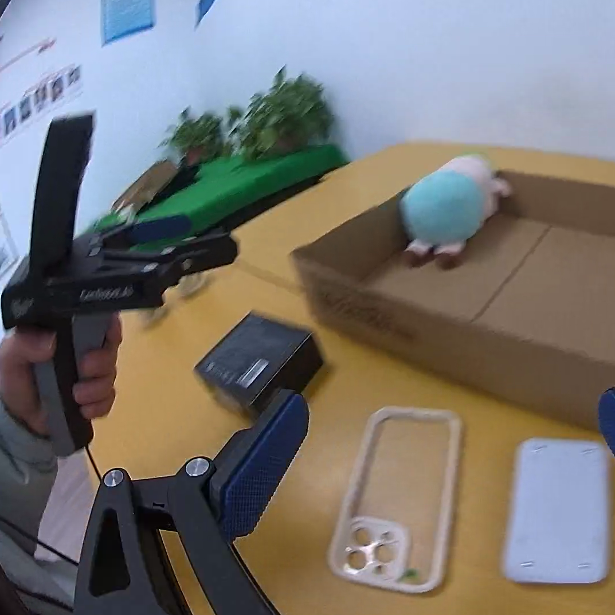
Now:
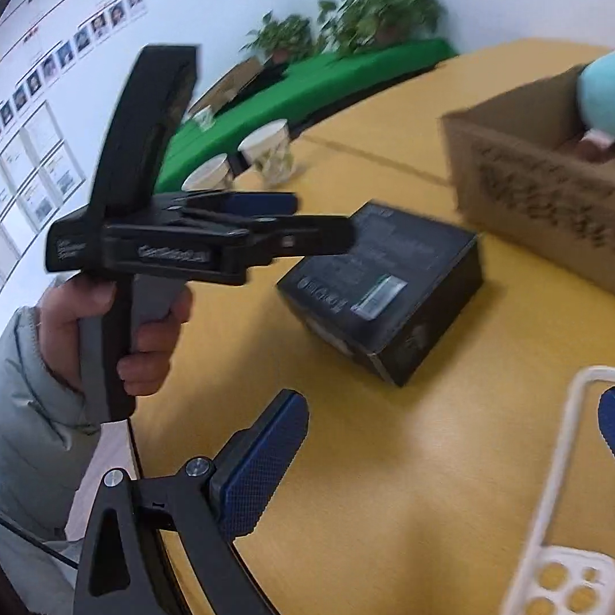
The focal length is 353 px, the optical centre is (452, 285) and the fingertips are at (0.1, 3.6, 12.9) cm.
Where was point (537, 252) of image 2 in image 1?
[363, 341]
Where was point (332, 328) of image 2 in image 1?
[227, 394]
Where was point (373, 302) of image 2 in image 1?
[250, 376]
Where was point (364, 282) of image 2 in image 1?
[245, 363]
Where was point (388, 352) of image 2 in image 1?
[259, 403]
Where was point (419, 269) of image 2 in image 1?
[277, 354]
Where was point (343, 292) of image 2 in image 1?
[233, 370]
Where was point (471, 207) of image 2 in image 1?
[317, 314]
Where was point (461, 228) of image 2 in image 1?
[303, 330]
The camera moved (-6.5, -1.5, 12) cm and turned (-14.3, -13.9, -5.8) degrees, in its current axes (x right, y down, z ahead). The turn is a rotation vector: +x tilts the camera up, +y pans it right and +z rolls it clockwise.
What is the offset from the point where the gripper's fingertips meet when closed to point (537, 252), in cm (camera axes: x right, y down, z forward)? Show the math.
Same point in image 1: (363, 341)
Lens distortion: too large to triangulate
Depth by eye ≈ 23.3 cm
Right of the camera ≈ 5.8 cm
Down from the camera ≈ -2.2 cm
Offset = (right, down, depth) − fingertips = (5.8, -2.2, 23.3) − (0.1, 3.6, 12.9) = (5.7, -5.8, 10.4) cm
Between the fingers? no
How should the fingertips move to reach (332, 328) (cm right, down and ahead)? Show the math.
Same point in image 1: (227, 394)
Lens distortion: too large to triangulate
Depth by eye ≈ 18.1 cm
Right of the camera ≈ -6.5 cm
Down from the camera ≈ 2.3 cm
Offset = (right, down, depth) − fingertips = (-6.5, 2.3, 18.1) − (0.1, 3.6, 12.9) = (-6.6, -1.3, 5.2) cm
Between the fingers? no
